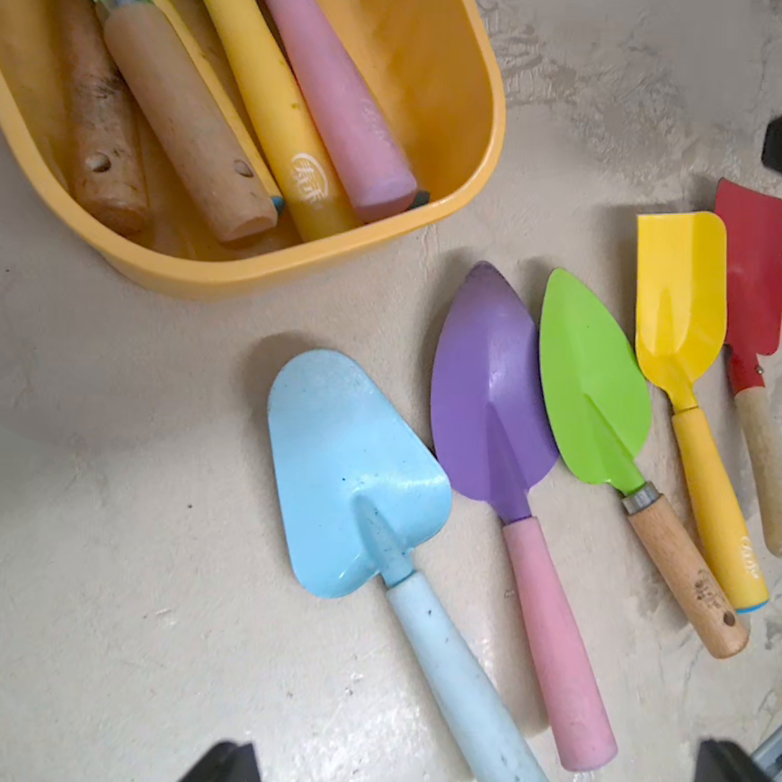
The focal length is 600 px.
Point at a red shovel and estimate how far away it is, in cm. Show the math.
Pixel: (756, 214)
Opposite edges: (751, 190), (780, 556)
Apparent size = √((780 − 751)² + (556 − 190)²) = 367 px
Physical size ≈ 20.0 cm
Distance = focal length × physical size / apparent size = 600 × 20.0 / 367 = 32.7 cm
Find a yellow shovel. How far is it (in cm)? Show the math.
Pixel: (679, 323)
Opposite edges: (671, 214), (714, 572)
Apparent size = √((714 − 671)² + (572 − 214)²) = 361 px
Physical size ≈ 17.9 cm
Distance = focal length × physical size / apparent size = 600 × 17.9 / 361 = 29.8 cm
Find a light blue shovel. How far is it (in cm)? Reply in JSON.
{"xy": [367, 499], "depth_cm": 24.9}
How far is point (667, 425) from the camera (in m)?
0.338
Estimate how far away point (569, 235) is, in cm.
32.0
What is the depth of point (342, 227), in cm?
23.5
